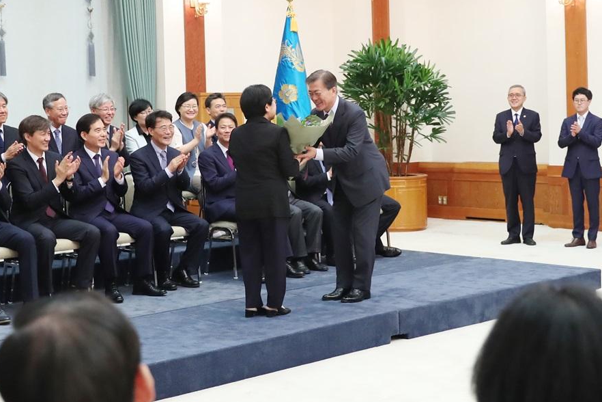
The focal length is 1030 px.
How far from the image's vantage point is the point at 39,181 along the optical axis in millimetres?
5859

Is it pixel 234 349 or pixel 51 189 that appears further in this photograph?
pixel 51 189

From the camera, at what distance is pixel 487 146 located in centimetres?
1108

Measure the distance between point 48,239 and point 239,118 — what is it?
4.19 metres

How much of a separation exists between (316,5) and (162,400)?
24.6 feet

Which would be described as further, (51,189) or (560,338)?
(51,189)

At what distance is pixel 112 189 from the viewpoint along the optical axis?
6.45 meters

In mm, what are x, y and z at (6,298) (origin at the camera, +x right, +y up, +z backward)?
(-1769, -582, -6198)

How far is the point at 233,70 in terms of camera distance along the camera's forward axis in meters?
10.6

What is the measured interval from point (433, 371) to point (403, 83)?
5548 millimetres

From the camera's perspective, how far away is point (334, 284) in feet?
21.9

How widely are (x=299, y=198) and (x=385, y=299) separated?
180 centimetres

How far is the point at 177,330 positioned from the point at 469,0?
7.01 m

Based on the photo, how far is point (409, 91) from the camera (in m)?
10.0

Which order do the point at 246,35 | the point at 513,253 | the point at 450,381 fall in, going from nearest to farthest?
the point at 450,381
the point at 513,253
the point at 246,35

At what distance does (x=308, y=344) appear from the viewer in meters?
5.14

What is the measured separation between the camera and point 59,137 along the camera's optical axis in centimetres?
668

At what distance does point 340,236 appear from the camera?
592cm

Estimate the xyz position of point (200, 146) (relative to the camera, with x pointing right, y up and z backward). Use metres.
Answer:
(-0.72, 0.39, -7.32)

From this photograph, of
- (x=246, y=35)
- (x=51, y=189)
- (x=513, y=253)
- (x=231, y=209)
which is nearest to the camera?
(x=51, y=189)

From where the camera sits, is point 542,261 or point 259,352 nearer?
point 259,352

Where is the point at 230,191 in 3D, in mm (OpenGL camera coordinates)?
(-483, 65, -7031)

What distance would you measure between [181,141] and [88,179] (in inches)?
48.3
